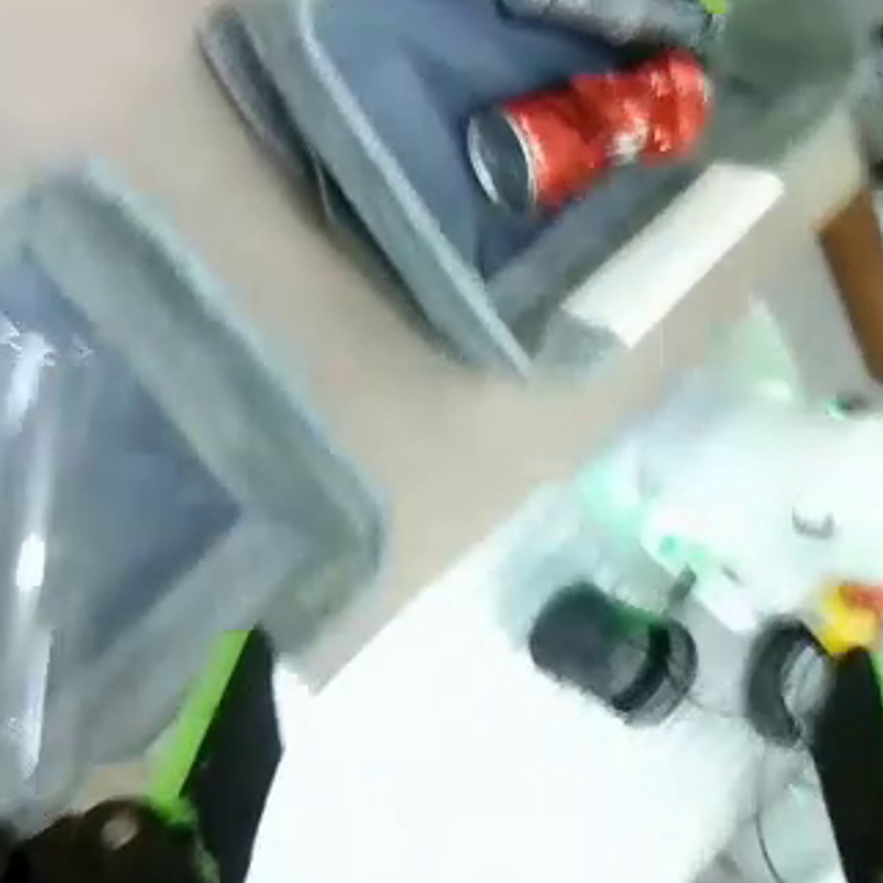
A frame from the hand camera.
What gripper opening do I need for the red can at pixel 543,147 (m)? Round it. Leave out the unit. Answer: 0.05
